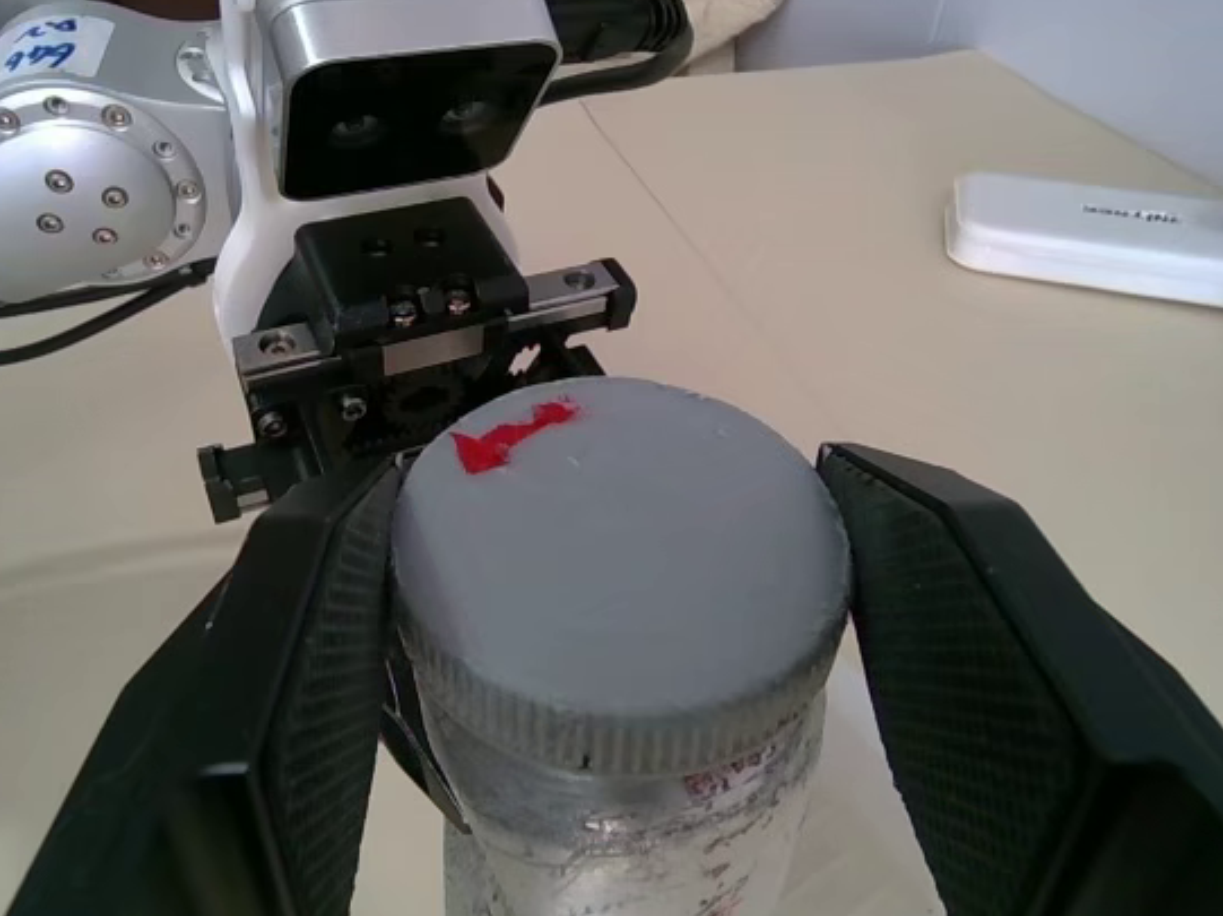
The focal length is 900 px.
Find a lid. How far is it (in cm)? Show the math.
Location: (616, 541)
Endpoints: (396, 575), (846, 575)
Apparent size = 846 - 396 = 450 px
True size ≈ 4.5 cm
Distance = focal length × true size / apparent size = 900 × 4.5 / 450 = 9.0 cm
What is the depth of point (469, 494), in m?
0.097
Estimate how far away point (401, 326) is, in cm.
15.5
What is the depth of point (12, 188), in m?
0.206
